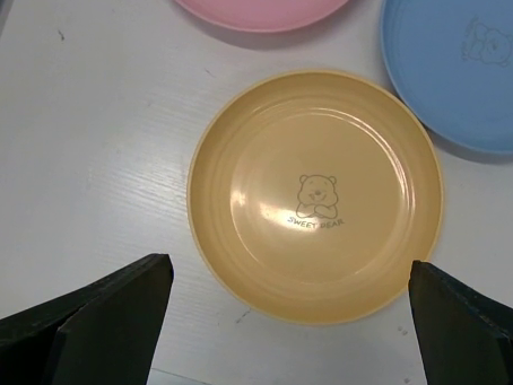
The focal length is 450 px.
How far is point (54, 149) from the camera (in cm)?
36.0
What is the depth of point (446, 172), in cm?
37.2
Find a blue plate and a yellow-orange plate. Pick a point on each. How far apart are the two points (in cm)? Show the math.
Blue plate: at (500, 31), depth ≈ 38.2 cm
Yellow-orange plate: at (316, 186), depth ≈ 36.3 cm
Offset in the image plane ≈ 21.1 cm
Depth offset = 38.2 - 36.3 = 1.9 cm
Distance = √(offset in the image plane² + depth offset²) = √(21.1² + 1.9²) = 21.2 cm
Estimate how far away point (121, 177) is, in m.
0.360
